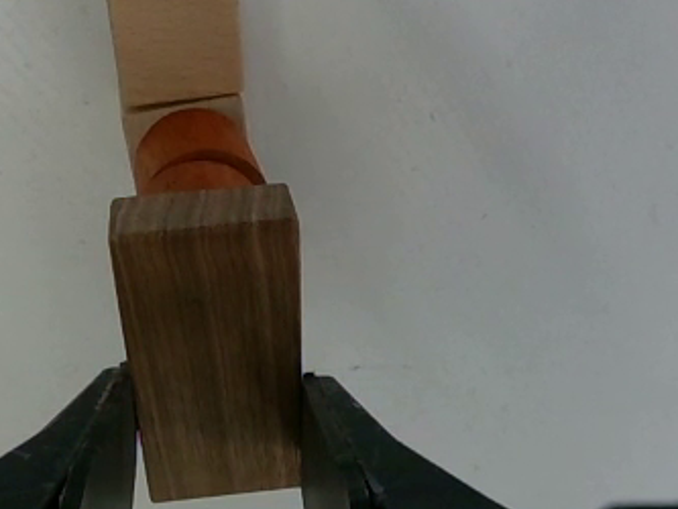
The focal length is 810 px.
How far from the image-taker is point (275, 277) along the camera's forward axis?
13.0cm

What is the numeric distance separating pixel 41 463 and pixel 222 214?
0.049 m

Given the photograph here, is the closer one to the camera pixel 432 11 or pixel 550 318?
pixel 432 11

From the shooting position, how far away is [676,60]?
25.4cm

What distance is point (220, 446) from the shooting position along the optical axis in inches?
5.71

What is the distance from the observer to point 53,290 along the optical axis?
0.235m

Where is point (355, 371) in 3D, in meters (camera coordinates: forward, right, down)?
(0.281, 0.005, 0.041)

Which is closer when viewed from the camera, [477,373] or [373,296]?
[373,296]

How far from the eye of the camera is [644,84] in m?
0.256

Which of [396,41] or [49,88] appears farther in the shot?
[396,41]

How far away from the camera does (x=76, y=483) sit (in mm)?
87

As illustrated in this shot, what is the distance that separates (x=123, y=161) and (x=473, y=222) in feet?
0.367

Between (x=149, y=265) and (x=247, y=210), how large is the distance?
1.8cm

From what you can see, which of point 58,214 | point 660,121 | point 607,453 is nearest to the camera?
point 58,214

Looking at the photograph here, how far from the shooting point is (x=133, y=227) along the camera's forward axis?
4.80 inches

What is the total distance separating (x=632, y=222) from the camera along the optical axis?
28.0cm

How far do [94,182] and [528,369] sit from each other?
0.556ft

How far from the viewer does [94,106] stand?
212 millimetres

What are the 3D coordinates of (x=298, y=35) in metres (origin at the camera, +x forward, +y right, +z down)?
(0.219, -0.011, -0.059)

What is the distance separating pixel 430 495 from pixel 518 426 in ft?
0.778

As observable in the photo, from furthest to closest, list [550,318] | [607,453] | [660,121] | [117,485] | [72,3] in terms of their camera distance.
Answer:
[607,453] → [550,318] → [660,121] → [72,3] → [117,485]

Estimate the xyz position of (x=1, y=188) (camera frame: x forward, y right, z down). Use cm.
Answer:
(21.5, -9.5, -1.9)

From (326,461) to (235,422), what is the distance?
0.140ft
